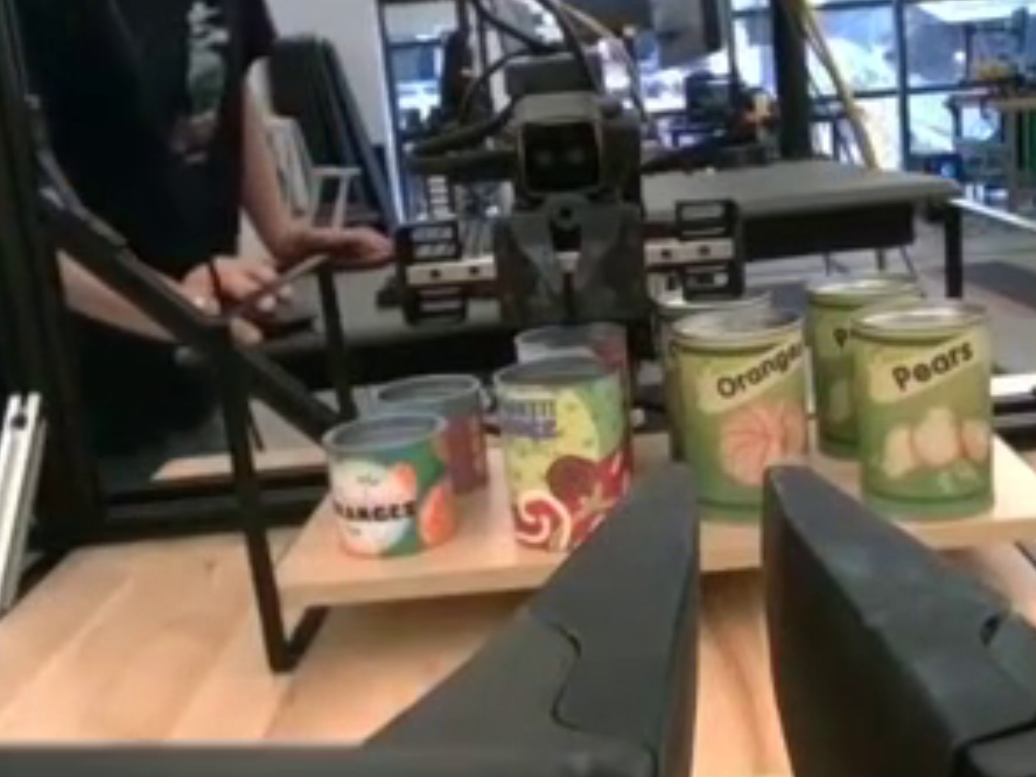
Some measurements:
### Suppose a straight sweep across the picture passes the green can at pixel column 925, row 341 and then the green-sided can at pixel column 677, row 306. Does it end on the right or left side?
Left.

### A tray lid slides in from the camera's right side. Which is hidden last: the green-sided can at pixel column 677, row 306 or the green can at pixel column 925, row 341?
The green-sided can.

